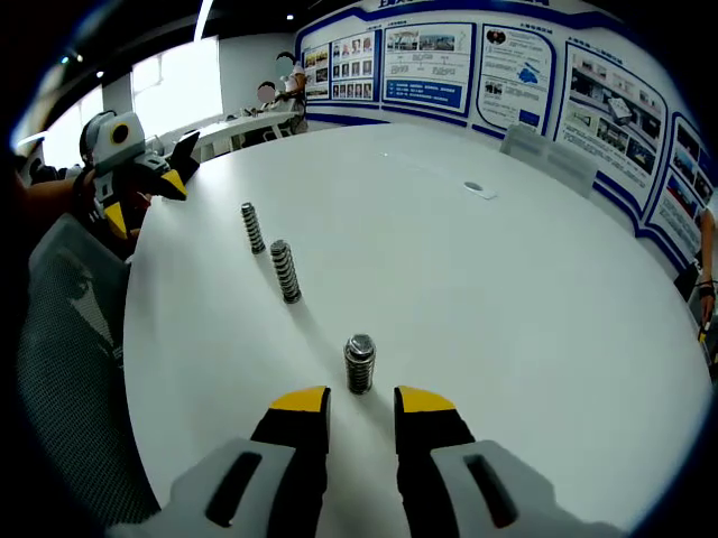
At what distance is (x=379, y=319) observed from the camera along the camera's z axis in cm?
18.5

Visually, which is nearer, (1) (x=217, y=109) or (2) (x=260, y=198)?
(2) (x=260, y=198)

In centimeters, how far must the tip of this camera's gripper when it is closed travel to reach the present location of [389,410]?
2.7

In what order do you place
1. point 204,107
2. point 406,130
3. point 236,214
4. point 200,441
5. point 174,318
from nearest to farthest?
point 200,441, point 174,318, point 236,214, point 406,130, point 204,107

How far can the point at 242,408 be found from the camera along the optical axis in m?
0.127

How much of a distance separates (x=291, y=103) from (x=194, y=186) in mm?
2172

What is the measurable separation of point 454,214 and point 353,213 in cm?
14.4

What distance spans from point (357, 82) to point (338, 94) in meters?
0.483

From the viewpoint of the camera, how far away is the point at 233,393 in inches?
5.25

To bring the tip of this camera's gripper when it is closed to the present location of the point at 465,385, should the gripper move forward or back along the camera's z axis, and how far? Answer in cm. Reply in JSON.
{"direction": "forward", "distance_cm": 1.9}

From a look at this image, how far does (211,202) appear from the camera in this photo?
348mm

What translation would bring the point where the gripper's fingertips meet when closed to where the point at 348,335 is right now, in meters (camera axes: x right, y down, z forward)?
(-0.015, -0.018, 0.049)

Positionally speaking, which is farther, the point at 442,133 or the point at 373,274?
the point at 442,133

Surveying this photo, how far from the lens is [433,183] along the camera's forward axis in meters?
0.397

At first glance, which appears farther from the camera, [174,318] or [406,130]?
[406,130]

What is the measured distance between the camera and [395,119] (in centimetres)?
229.1

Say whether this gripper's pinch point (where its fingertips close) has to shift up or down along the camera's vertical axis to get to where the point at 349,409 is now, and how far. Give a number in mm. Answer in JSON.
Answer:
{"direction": "down", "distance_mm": 22}

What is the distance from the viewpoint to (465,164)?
0.519m

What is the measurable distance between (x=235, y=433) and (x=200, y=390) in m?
0.045

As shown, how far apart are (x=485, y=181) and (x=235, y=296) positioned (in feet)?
1.685

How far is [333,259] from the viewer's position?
23.7cm

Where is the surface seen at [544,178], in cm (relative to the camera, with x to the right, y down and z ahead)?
(61.7, -33.6, 57.8)

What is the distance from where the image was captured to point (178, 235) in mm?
274

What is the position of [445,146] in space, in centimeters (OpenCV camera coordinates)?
(27.2, -43.3, 66.1)

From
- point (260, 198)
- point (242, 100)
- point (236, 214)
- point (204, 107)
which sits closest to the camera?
point (236, 214)

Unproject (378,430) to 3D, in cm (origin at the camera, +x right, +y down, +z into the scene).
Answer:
(1.0, 9.4, 12.3)

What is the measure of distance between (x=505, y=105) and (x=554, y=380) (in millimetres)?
2178
